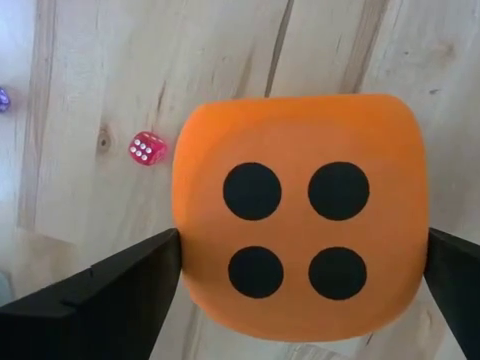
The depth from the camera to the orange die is 96 millimetres.
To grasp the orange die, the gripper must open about 77 millimetres.
